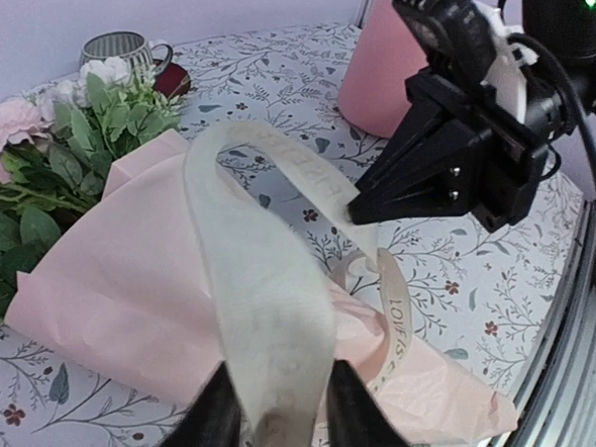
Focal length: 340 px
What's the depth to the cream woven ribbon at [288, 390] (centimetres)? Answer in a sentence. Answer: Looking through the camera, the cream woven ribbon at [288, 390] is about 7.6 cm away.
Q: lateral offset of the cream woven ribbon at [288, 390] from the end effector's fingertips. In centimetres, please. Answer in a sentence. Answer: With respect to the gripper tips, the lateral displacement of the cream woven ribbon at [288, 390] is 0.1 cm right.
